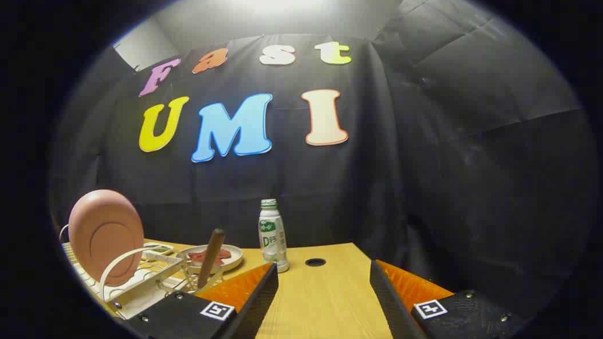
closest between pixel column 314, row 110 and the bottle at pixel column 272, row 235: the bottle at pixel column 272, row 235
camera proximity pixel column 253, row 62 vs pixel column 345, row 239: pixel column 345, row 239
camera depth of pixel column 245, row 232: 63.0 cm
pixel column 463, row 95 distance to camera: 36.0 cm
